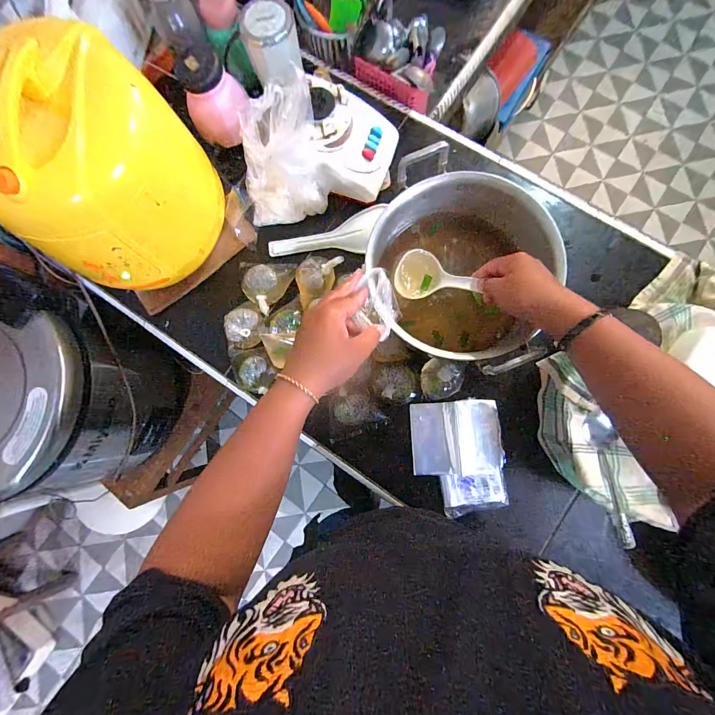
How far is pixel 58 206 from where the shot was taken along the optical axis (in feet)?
1.41

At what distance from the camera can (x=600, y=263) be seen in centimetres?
60.8

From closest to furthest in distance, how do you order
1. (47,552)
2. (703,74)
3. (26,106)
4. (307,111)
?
(26,106), (307,111), (47,552), (703,74)

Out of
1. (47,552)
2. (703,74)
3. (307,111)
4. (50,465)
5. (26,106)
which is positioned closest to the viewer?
(26,106)

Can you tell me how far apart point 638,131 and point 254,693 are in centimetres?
225.2

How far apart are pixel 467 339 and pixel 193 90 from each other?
1.954 ft

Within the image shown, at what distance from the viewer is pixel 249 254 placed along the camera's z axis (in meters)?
0.65

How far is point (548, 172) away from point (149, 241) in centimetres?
171.7

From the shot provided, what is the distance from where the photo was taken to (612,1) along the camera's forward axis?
1.55 m

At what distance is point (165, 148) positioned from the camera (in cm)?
48.4

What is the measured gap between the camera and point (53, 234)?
1.479ft

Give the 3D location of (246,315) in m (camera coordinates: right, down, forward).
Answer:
(-0.188, -0.071, 0.582)

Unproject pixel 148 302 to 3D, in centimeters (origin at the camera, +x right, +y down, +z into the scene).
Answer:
(-38.5, -10.0, 63.1)

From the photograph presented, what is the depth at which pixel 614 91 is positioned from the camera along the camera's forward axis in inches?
62.14

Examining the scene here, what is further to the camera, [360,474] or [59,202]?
[360,474]

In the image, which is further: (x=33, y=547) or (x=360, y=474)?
(x=33, y=547)

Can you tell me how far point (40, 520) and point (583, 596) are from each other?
1.87 m

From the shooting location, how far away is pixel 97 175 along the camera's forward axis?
430mm

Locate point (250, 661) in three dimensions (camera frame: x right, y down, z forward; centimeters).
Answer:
(-5.6, 16.0, 18.1)

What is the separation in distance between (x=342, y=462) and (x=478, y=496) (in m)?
0.23

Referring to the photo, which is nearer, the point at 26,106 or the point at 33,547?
the point at 26,106

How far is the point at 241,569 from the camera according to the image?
0.31 meters

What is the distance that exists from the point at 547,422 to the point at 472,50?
2.766ft
